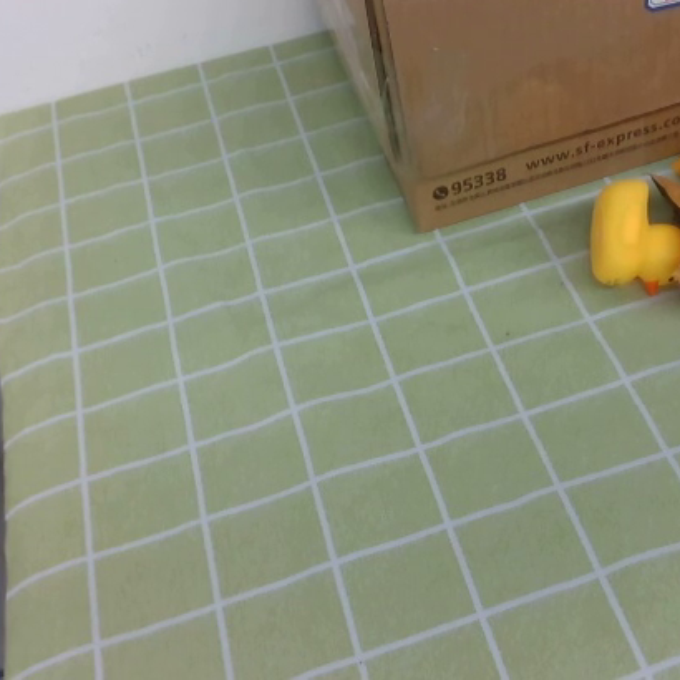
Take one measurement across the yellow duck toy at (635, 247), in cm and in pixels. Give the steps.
Real span: about 5.3 cm
Endpoints: (598, 200), (665, 286)
Apparent span = sqrt((665 - 598)^2 + (286 - 200)^2) = 109 px
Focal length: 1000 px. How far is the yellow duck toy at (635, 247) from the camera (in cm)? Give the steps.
Distance = focal length * real span / apparent span = 1000 * 5.3 / 109 = 48.6 cm
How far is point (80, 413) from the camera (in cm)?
47.4
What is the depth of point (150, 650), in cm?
38.9
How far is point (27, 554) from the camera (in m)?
0.426
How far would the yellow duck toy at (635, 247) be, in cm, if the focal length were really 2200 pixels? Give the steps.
Distance = focal length * real span / apparent span = 2200 * 5.3 / 109 = 107.0 cm
